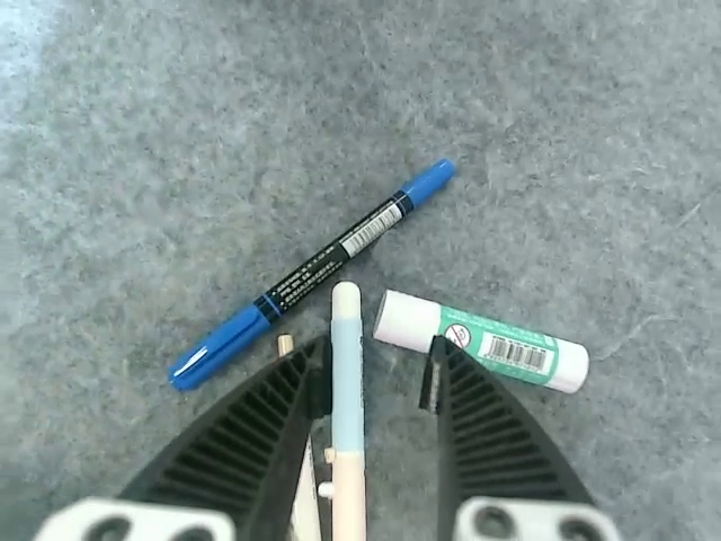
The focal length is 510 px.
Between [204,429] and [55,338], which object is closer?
[204,429]

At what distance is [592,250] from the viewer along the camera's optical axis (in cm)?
22.0

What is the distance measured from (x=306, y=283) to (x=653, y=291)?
148 millimetres

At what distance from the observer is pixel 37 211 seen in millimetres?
202

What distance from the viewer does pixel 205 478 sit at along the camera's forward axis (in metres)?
0.09

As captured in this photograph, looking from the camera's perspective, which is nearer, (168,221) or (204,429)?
(204,429)

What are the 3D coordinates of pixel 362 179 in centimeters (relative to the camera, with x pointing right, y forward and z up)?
(-0.4, 21.6, 3.9)

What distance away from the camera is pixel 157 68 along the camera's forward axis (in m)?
0.22

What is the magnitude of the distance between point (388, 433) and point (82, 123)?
178 millimetres

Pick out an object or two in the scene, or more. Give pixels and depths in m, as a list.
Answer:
- blue pen (321,265): 0.198 m
- glue stick (484,344): 0.189 m
- pale pen (346,339): 0.192 m

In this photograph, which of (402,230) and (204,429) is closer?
(204,429)

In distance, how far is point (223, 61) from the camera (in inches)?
8.83

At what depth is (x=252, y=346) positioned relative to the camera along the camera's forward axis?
0.649 feet

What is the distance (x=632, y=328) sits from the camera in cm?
21.4

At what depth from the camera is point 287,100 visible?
22.2cm

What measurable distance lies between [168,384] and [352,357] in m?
0.07

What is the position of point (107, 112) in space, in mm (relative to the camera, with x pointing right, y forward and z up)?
(-110, 214, 67)

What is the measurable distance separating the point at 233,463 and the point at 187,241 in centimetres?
13.2
